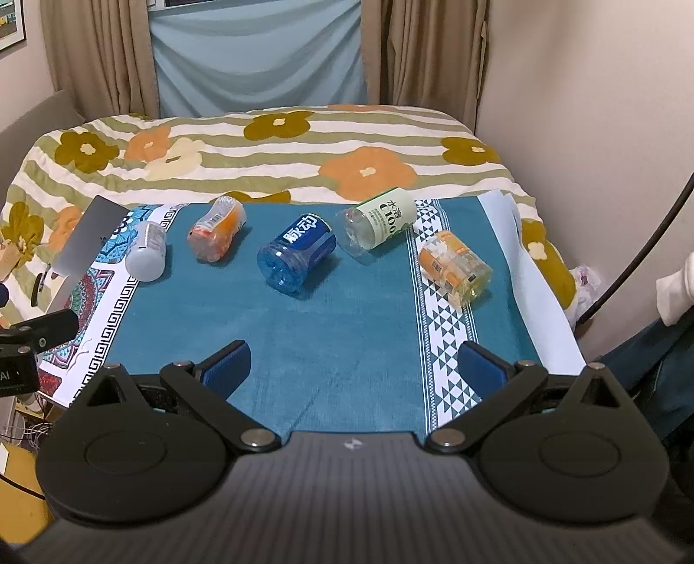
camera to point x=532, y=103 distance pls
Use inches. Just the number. 35.3
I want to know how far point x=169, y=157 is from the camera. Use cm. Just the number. 101.6
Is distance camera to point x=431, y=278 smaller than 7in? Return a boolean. False
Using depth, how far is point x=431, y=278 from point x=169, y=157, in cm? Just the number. 107.3
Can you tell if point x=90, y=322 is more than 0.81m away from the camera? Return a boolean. False
